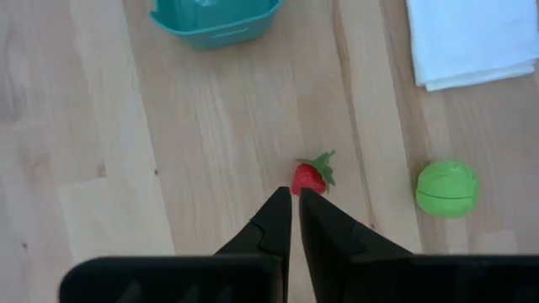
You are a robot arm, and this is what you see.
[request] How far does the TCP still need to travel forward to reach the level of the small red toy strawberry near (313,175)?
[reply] 11 cm
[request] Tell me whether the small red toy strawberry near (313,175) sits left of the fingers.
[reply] No
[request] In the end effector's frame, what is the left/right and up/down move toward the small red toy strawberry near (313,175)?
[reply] Right: 2 cm, then down: 4 cm
